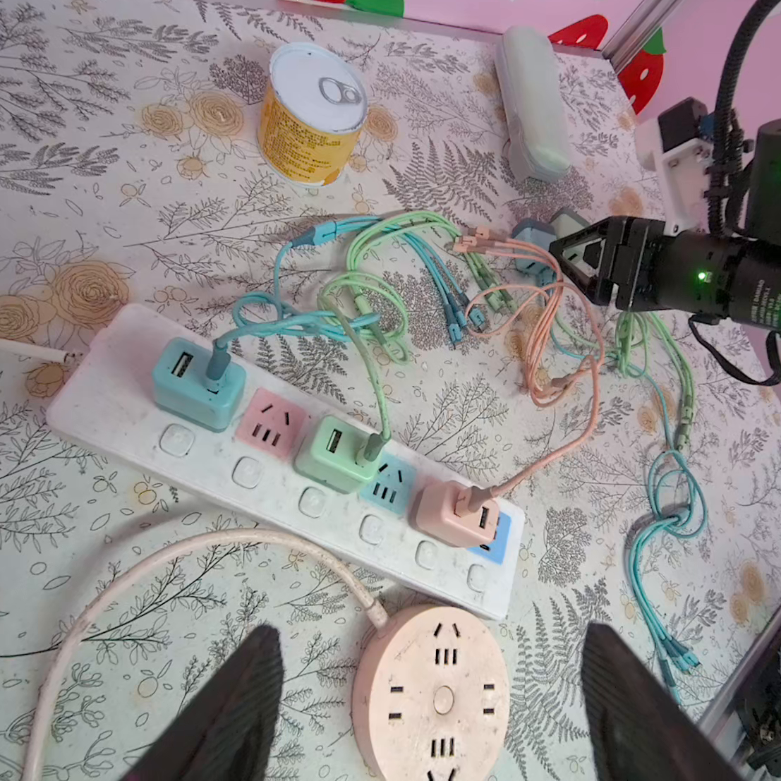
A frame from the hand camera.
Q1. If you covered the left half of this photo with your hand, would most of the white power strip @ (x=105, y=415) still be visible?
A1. no

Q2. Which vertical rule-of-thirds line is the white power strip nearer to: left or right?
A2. left

